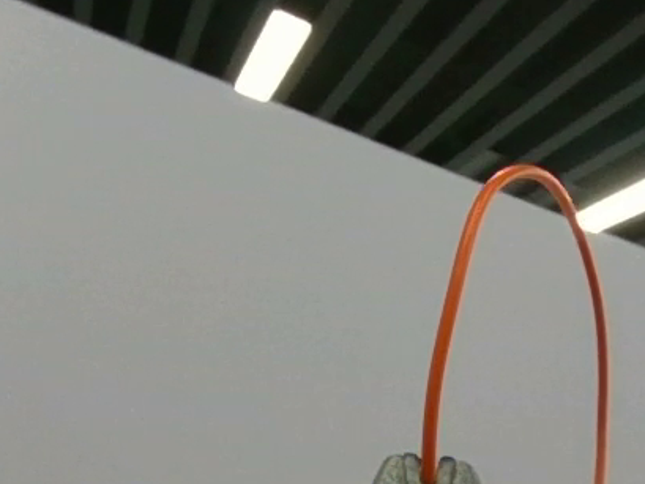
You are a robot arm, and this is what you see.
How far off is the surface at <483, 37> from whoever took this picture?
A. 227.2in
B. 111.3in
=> B
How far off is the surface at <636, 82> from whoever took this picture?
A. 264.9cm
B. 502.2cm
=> A
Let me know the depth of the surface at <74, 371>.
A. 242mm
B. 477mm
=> B
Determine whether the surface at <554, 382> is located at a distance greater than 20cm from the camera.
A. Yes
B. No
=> A
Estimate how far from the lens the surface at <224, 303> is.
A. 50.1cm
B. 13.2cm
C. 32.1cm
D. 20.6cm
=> A
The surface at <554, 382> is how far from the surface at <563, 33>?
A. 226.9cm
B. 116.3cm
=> A
